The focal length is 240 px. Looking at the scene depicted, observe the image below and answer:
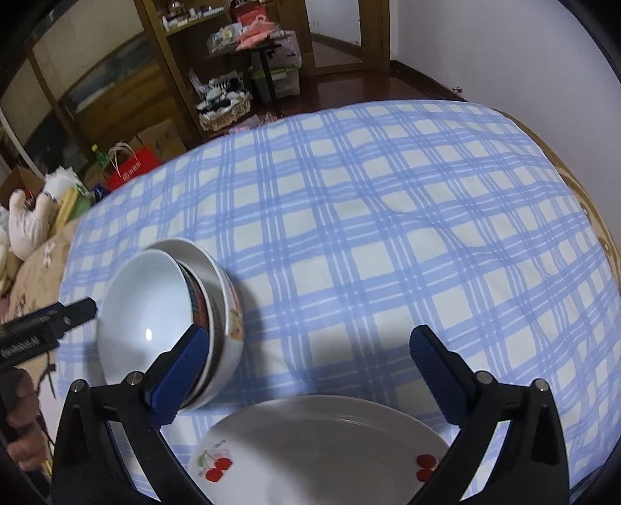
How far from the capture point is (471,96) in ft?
3.079

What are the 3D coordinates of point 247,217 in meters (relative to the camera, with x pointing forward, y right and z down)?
(0.236, -0.063, -0.041)

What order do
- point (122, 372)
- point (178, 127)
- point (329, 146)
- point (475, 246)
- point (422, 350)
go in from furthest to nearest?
point (178, 127), point (329, 146), point (475, 246), point (122, 372), point (422, 350)

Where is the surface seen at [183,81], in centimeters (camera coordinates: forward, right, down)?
(80.8, -61.6, -85.8)

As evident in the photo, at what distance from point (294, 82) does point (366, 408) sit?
158.7 centimetres

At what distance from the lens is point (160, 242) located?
6.66 inches

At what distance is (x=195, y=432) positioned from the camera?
0.147 m

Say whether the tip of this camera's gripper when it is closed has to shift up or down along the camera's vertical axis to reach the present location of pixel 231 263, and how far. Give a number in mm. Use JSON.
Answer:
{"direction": "up", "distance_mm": 31}

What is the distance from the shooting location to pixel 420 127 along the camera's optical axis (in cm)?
26.9

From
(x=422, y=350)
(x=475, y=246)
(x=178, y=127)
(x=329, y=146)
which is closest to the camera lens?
(x=422, y=350)

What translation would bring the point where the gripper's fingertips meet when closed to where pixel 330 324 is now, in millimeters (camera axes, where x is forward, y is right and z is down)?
(44, 15, 13)

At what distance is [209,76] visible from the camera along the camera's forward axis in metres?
0.996

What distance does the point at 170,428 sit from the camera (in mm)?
146

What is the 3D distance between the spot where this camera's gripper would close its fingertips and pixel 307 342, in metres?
0.049

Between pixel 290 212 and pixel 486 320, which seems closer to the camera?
pixel 486 320

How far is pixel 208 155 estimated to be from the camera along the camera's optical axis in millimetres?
303

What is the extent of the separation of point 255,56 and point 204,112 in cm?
49.4

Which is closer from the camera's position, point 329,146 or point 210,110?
point 329,146

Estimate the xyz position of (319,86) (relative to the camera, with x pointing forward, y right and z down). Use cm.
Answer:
(137.7, 7.0, -121.0)

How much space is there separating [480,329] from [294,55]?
1.500 m

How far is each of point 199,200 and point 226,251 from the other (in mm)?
94

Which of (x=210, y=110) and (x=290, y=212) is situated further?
(x=210, y=110)

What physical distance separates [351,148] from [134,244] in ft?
1.018

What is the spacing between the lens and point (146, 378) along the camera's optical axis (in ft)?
0.200

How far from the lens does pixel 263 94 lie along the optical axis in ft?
3.853

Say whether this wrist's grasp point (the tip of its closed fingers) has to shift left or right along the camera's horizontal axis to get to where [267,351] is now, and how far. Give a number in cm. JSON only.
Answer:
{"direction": "left", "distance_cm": 3.4}

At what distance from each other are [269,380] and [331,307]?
7.4 cm
